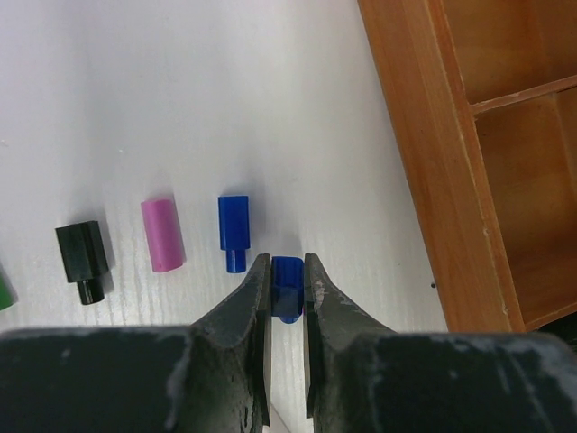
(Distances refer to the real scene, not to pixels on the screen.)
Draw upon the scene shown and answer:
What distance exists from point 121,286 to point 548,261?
0.204m

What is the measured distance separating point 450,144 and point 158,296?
136mm

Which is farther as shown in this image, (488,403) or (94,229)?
(94,229)

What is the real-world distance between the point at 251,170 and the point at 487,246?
0.326 feet

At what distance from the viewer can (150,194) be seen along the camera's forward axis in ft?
0.499

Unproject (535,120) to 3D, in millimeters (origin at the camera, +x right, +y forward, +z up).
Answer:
(122, 175, 48)

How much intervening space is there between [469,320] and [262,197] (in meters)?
0.107

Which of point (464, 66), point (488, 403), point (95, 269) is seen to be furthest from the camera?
point (464, 66)

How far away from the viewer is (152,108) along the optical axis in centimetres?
15.0

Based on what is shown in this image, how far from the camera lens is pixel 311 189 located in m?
0.163

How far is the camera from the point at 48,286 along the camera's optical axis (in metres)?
0.148

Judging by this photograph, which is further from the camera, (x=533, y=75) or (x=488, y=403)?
(x=533, y=75)

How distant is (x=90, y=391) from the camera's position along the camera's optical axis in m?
0.031

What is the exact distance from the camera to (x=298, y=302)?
0.125 metres

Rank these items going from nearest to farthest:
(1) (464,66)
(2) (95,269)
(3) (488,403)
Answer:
(3) (488,403), (2) (95,269), (1) (464,66)

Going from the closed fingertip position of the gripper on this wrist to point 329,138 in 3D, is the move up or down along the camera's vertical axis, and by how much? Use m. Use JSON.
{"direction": "up", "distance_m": 0.055}

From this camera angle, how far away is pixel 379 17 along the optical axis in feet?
0.482

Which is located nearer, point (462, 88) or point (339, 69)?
point (462, 88)

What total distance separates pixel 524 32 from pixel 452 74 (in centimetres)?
9.0

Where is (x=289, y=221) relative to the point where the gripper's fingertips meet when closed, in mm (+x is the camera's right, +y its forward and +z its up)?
(0, 13, 17)

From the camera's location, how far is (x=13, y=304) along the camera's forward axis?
146 mm

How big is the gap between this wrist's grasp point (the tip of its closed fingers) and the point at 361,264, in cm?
4.0

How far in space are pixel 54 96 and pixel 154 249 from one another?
75 mm

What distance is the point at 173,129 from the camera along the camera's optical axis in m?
0.152

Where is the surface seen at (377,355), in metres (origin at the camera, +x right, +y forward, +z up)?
(0.008, 0.033, -0.013)

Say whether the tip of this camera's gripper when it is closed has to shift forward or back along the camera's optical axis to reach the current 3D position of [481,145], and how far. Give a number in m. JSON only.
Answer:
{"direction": "forward", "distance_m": 0.023}

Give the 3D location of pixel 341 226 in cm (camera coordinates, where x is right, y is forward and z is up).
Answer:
(2.2, 16.6, -0.5)
